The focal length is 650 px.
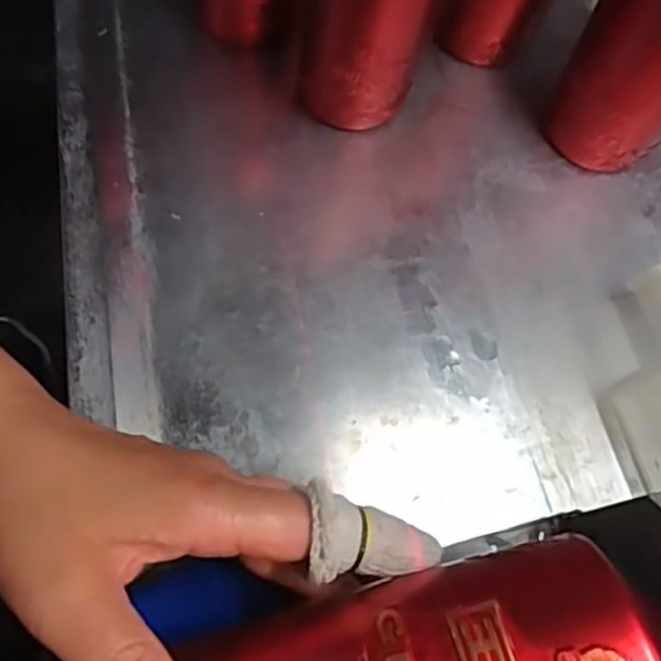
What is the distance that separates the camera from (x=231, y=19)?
447mm

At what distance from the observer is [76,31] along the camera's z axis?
442mm

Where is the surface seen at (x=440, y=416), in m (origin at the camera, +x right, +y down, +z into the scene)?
(0.059, 0.044, 0.371)

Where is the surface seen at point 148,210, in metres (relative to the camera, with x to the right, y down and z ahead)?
(-0.114, -0.076, 0.396)

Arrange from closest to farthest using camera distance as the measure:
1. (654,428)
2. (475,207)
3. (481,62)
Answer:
1. (654,428)
2. (475,207)
3. (481,62)

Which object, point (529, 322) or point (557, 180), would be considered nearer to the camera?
point (529, 322)

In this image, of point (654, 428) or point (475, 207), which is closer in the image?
point (654, 428)

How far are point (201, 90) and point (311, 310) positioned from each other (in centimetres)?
18.7

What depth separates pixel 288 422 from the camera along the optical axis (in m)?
0.355

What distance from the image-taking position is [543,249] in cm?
42.1

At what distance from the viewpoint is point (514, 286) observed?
1.341 feet

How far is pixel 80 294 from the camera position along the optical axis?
14.23 inches

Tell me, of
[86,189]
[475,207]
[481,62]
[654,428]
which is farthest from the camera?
[481,62]

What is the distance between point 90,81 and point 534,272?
32.1 cm

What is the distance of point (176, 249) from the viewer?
1.275 feet

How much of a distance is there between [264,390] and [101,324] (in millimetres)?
97

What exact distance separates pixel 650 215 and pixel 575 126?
7.9cm

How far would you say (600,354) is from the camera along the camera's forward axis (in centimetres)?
39.4

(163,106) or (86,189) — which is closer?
(86,189)

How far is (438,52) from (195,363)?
29.1 centimetres

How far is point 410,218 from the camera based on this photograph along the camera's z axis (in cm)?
41.4

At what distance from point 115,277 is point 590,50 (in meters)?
0.320

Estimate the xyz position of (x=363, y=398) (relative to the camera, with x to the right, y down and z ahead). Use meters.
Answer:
(0.017, 0.035, 0.366)
